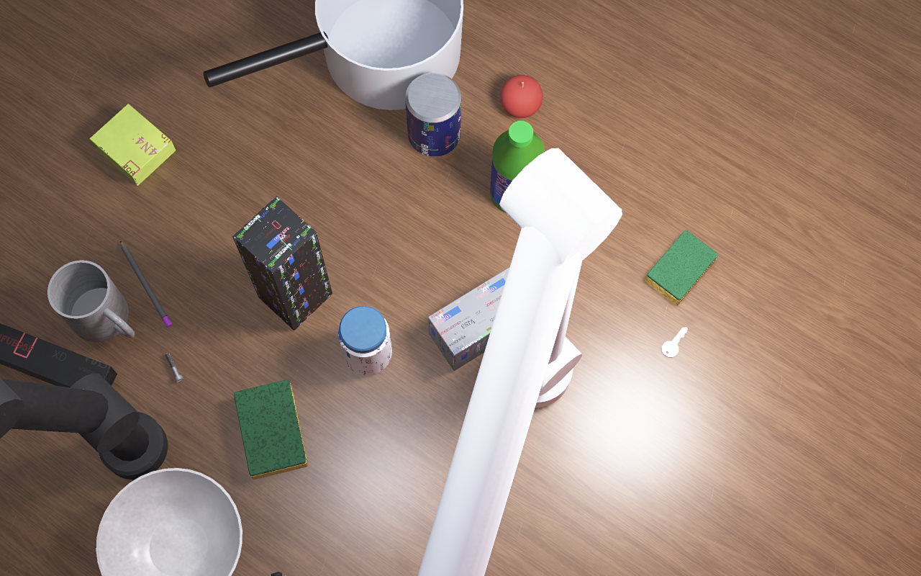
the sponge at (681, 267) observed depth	1.65 metres
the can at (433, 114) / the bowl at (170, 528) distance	0.62 metres
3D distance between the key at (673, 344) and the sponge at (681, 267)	0.10 metres
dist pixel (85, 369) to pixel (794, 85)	1.05 metres
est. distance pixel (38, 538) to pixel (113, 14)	0.75 metres
